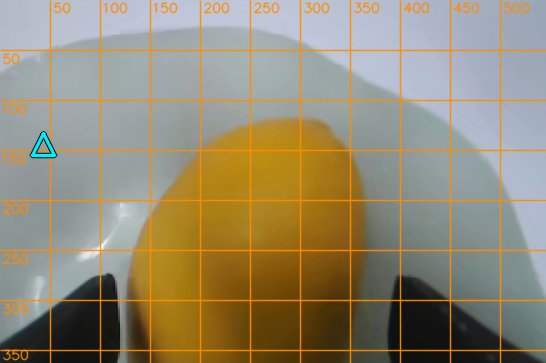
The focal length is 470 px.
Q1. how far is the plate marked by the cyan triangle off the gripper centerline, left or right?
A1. Left 67 mm

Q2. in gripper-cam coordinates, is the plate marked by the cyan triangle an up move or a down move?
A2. Up

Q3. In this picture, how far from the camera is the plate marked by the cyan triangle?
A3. 152 mm

